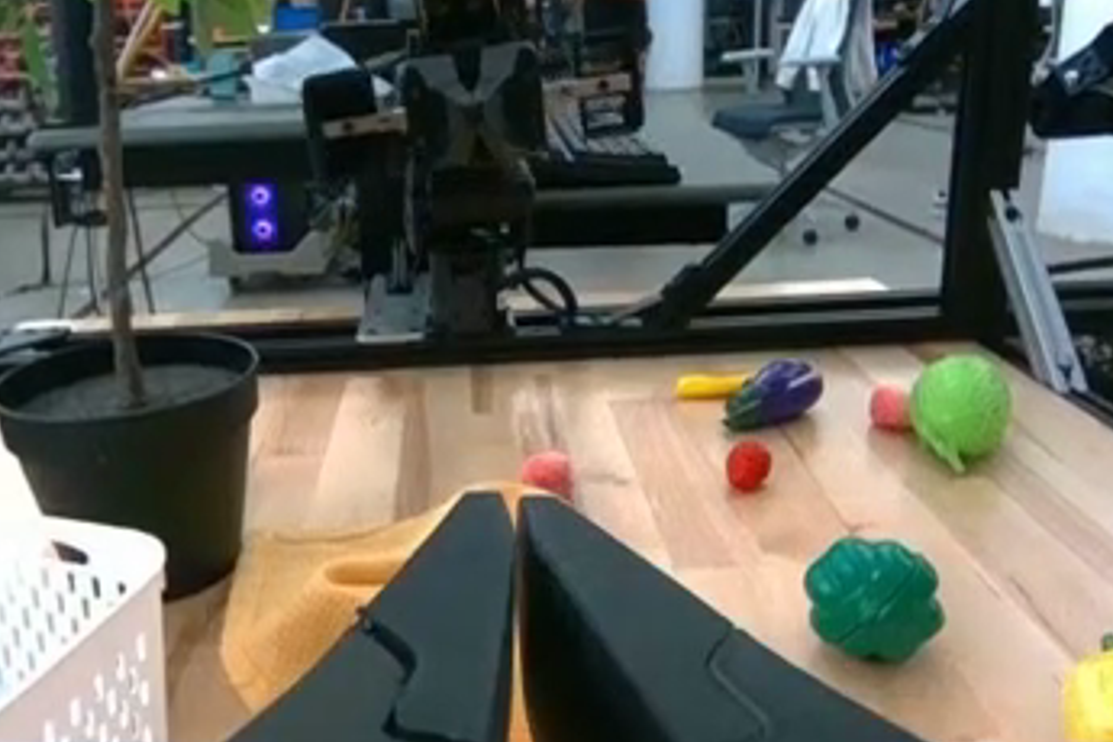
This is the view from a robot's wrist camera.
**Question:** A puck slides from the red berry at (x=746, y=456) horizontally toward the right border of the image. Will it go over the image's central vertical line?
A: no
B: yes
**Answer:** A

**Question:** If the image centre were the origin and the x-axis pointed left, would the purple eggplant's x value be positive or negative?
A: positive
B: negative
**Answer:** B

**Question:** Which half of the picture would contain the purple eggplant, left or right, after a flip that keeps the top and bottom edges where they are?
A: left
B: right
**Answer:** A

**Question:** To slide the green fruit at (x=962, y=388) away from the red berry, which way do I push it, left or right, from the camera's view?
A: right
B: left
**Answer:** A

